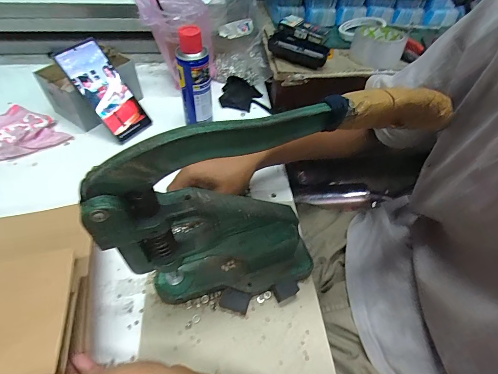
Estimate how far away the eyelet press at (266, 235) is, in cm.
29.4
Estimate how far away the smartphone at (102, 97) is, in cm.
50.9
